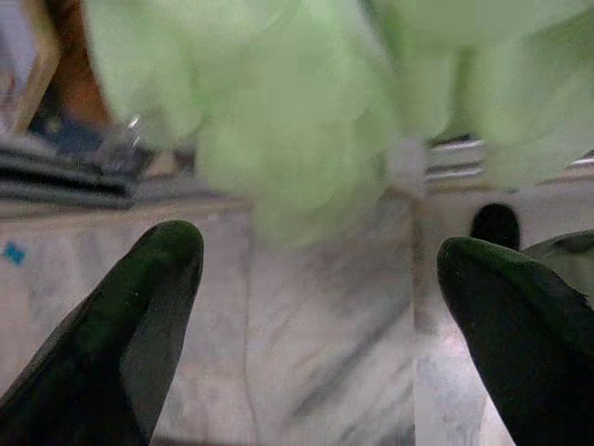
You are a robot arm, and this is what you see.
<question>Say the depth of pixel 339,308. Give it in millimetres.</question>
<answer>~667 millimetres.</answer>
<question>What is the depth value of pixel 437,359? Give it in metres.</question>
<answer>~0.630 metres.</answer>
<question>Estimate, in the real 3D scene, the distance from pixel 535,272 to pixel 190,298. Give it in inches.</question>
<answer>~3.0 inches.</answer>
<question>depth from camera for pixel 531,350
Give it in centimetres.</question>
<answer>~6.6 centimetres.</answer>
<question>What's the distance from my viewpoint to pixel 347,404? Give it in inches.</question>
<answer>~26.4 inches.</answer>
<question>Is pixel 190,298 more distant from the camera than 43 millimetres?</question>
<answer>Yes.</answer>
